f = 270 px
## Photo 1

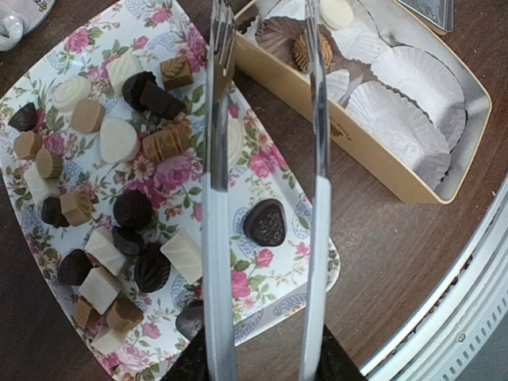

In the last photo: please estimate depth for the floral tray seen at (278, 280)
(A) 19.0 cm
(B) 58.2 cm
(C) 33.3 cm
A
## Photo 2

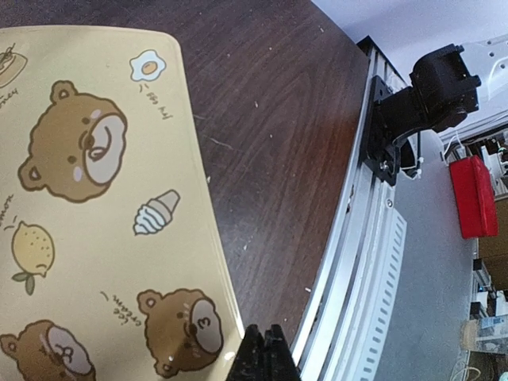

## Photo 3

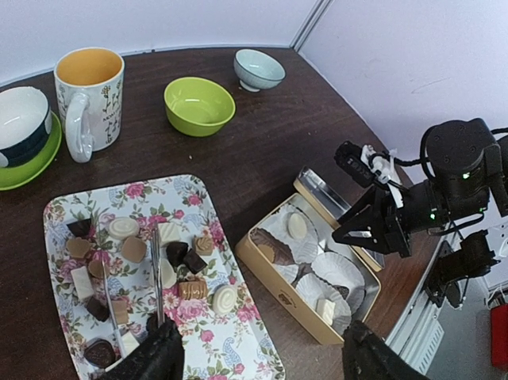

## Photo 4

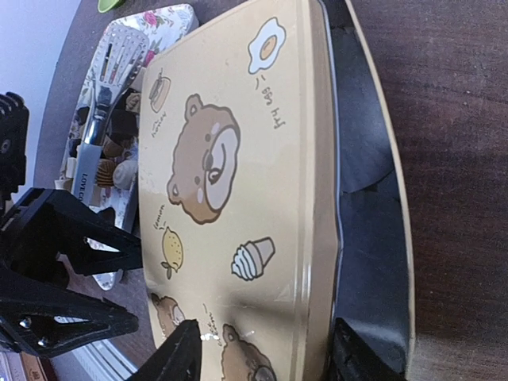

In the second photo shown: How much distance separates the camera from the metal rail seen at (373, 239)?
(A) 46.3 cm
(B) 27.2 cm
B
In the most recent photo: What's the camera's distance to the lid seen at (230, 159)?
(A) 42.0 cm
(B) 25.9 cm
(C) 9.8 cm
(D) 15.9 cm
C
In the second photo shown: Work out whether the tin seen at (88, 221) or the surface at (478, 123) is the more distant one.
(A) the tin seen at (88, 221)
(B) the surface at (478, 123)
B
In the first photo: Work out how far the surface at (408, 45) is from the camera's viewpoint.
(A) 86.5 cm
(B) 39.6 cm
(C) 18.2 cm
C
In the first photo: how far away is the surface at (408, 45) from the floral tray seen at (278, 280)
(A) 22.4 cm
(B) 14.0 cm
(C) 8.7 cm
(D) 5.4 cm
A
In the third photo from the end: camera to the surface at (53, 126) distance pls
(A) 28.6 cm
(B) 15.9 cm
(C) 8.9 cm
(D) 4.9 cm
C
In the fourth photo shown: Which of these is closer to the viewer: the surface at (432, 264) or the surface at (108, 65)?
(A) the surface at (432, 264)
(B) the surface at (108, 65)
A
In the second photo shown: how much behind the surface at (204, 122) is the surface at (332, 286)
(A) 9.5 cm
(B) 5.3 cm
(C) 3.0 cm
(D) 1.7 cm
C
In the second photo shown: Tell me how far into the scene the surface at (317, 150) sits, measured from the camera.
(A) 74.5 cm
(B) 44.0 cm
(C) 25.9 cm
C
